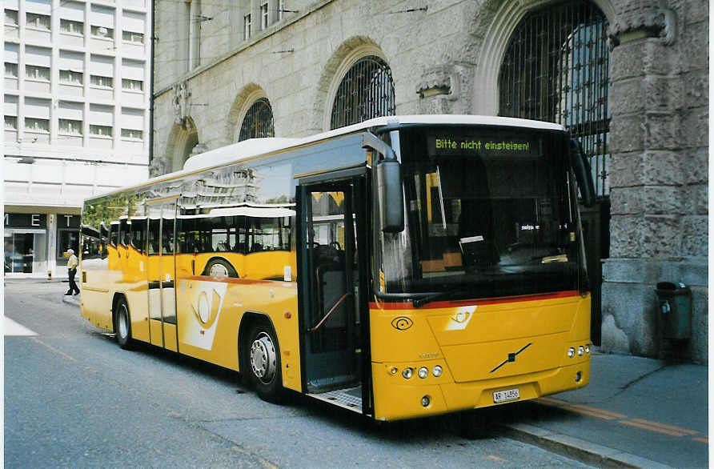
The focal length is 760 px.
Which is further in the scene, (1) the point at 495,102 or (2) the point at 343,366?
(1) the point at 495,102

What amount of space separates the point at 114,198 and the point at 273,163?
5885mm

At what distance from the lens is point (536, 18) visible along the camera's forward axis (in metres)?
12.7

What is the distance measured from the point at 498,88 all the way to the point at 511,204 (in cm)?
732

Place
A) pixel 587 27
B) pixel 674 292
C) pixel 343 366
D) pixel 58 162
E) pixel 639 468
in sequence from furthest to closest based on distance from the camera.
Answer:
pixel 58 162, pixel 587 27, pixel 674 292, pixel 343 366, pixel 639 468

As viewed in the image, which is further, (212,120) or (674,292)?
(212,120)

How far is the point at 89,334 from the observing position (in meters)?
14.8

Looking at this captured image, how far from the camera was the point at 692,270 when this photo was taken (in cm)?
962

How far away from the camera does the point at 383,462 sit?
5879 millimetres

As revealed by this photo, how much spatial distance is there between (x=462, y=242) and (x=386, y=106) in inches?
421

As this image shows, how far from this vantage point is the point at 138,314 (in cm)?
1183

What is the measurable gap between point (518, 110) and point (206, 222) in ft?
20.3

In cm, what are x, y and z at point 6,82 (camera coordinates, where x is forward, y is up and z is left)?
(4609, 922, 2122)

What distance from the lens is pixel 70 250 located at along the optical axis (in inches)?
1045

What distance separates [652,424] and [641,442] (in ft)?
2.10

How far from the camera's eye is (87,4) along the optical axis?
159 feet

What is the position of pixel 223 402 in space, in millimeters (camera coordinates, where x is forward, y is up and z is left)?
(8172, -1797, 1428)

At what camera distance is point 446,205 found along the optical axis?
6254 millimetres

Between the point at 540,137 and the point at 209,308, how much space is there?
15.2 ft

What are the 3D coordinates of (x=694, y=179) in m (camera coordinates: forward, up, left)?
(9.87, 0.71, -4.37)

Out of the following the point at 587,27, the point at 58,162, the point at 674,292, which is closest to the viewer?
the point at 674,292

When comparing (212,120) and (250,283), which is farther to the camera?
(212,120)

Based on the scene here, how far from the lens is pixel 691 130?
9.87 m
